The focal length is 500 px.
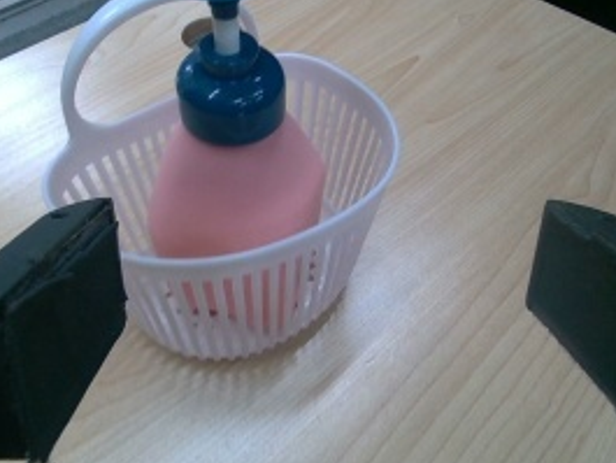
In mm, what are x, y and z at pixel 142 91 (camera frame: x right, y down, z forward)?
(-120, -101, 361)

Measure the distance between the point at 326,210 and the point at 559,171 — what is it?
164mm

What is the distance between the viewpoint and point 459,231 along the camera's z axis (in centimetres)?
30.0

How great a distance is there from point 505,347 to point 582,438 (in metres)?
0.051

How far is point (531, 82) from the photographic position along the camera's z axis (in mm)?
384

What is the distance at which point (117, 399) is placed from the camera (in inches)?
9.20

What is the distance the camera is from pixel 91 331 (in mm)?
86

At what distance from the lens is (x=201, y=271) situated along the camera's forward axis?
6.71 inches

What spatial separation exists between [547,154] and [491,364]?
161 mm

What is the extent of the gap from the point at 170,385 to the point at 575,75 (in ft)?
1.203

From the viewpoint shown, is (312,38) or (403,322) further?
(312,38)

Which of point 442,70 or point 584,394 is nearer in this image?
point 584,394

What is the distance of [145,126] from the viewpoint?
0.214m

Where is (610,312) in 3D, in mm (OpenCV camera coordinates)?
(48, 13, 81)

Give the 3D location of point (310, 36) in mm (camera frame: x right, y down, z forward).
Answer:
(2, -158, 407)

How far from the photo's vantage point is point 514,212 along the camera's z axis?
12.18 inches

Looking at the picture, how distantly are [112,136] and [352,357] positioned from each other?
152mm

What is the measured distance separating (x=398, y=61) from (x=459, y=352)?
0.236 m

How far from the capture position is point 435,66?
39.1 cm

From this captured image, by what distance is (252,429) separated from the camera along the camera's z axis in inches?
9.02

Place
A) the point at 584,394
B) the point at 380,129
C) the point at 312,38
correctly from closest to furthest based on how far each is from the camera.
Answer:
the point at 380,129 → the point at 584,394 → the point at 312,38

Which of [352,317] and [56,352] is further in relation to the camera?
[352,317]

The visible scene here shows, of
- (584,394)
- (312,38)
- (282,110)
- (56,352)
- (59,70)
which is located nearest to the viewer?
(56,352)
